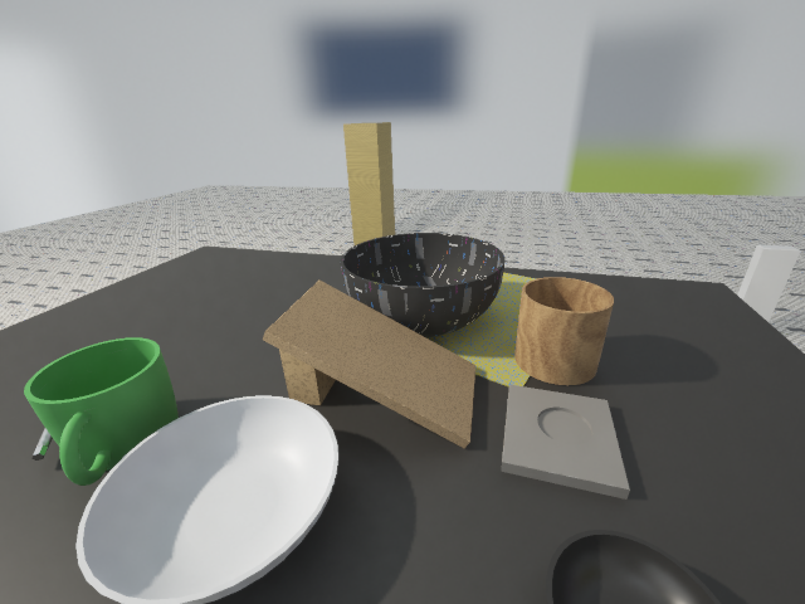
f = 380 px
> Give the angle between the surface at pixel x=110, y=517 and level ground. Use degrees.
~59 deg
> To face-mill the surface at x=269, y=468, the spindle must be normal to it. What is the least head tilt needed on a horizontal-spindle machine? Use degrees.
~88 deg
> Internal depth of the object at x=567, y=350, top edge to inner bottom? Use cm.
~7.5 centimetres
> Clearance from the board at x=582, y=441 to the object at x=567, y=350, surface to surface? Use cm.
~2.4 centimetres
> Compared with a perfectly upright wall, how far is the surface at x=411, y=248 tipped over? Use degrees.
~7 deg
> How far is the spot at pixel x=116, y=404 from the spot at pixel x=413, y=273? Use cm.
~39.2 centimetres
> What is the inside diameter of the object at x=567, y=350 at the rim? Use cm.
~8.1 centimetres
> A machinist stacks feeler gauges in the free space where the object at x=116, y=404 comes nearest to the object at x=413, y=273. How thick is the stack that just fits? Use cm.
~19.4 centimetres
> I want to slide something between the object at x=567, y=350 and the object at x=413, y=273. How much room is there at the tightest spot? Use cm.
~3.2 centimetres
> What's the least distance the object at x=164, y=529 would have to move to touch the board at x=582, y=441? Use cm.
~12.6 centimetres
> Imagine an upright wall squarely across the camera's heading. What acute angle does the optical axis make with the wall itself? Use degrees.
~64 deg
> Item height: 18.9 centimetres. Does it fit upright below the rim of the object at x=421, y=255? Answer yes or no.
no
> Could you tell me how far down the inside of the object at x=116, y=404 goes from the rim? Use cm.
~6.9 centimetres
